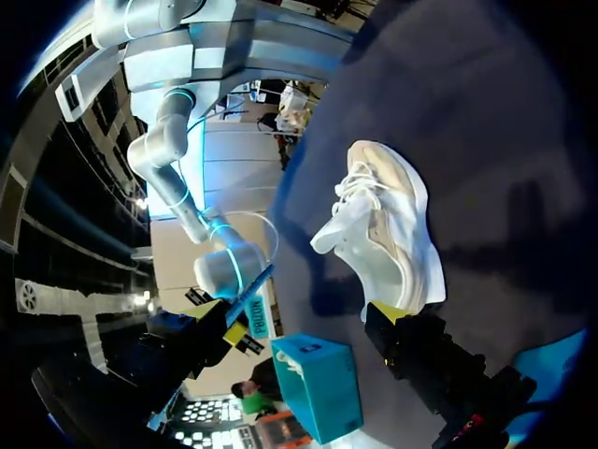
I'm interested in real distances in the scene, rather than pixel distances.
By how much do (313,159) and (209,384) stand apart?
280.0 centimetres

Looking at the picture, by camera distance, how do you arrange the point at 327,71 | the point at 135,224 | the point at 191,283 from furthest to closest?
the point at 135,224
the point at 191,283
the point at 327,71

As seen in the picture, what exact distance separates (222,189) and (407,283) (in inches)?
95.69

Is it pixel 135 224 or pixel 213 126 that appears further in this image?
pixel 135 224

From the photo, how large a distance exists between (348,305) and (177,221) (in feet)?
7.171

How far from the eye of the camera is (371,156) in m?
0.263

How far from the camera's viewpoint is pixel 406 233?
211 mm

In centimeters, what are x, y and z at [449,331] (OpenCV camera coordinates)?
(22.3, 14.9, 19.4)

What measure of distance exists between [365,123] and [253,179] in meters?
2.342

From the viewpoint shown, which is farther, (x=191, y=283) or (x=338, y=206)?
(x=191, y=283)

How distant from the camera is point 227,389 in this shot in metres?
1.849

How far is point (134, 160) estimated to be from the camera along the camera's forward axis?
0.375m

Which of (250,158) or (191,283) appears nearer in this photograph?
(191,283)

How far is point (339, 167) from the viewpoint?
435 millimetres

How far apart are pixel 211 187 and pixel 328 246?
2.365 meters

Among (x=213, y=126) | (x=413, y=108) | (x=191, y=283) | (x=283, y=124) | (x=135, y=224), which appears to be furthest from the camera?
(x=135, y=224)

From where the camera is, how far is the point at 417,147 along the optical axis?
0.786 ft

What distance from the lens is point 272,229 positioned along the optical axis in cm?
100.0

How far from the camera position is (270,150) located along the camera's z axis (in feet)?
8.947

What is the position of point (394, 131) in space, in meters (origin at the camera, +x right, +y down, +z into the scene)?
(0.164, -0.164, 0.273)

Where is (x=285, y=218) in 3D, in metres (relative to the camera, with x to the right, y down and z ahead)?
(-0.048, -0.045, 0.806)

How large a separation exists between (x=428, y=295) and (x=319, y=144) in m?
0.452

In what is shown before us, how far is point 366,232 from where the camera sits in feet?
0.691
